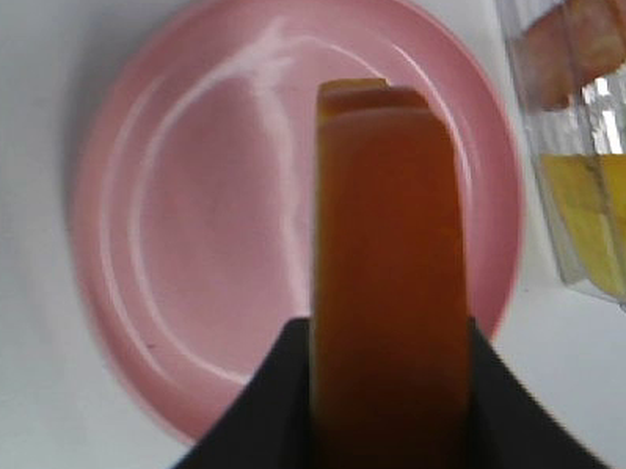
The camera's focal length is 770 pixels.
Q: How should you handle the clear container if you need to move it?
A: Grip it gently by its sides and keep it level so that the things inside don't spill out.
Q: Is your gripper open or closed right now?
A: Closed around an orange-brown object.
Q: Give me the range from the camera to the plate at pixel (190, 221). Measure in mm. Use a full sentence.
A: The plate at pixel (190, 221) has a depth from the camera of 328 millimeters.
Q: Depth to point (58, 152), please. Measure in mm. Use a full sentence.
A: The picture puts point (58, 152) at a depth of 313 millimeters.
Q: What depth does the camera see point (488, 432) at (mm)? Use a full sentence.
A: Measured from the camera, point (488, 432) is 85 millimeters away.
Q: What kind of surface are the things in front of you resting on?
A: They are resting on a plain, pale white or light grey surface.
